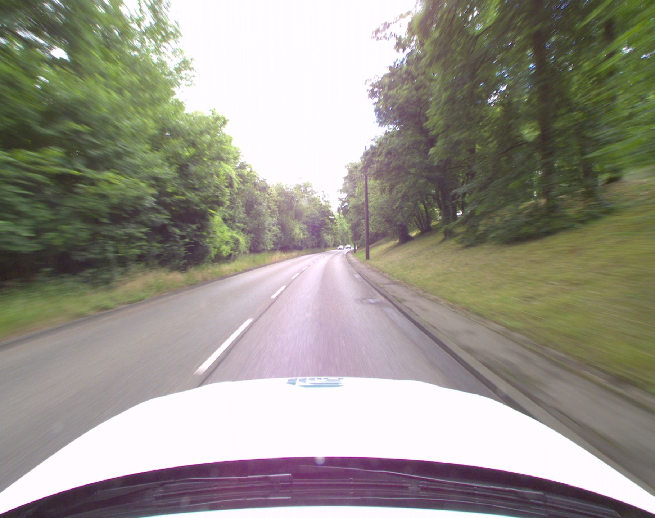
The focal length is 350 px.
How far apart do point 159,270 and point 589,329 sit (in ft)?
43.3

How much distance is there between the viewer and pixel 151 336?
5.90 meters

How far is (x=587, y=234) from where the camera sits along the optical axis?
9.15 meters

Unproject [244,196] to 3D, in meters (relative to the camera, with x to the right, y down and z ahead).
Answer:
(-7.66, -5.59, 31.04)

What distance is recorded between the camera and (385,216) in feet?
105

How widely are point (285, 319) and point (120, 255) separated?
21.6 ft

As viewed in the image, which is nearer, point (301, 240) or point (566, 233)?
point (566, 233)

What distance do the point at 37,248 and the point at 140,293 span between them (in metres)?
2.66

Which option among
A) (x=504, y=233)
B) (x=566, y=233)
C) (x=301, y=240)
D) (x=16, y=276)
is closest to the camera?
(x=16, y=276)

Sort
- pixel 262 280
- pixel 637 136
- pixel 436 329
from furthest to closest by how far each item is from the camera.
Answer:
pixel 262 280
pixel 436 329
pixel 637 136

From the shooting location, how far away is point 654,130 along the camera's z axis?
385cm

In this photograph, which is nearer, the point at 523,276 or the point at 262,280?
the point at 523,276

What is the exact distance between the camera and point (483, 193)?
13.3 meters

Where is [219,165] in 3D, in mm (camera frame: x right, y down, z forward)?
(-4622, -3908, 14474)

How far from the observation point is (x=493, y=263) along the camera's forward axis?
34.5 feet

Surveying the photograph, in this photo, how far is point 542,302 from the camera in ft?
21.2

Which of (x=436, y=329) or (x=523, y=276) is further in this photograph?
(x=523, y=276)

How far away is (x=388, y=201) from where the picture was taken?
31.0 m

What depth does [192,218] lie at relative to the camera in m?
16.2

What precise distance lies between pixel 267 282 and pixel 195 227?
5281 millimetres

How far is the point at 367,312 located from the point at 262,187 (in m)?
25.6

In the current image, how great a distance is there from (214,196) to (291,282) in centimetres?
528

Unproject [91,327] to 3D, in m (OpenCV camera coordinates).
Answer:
(-4.55, 1.30, 6.54)
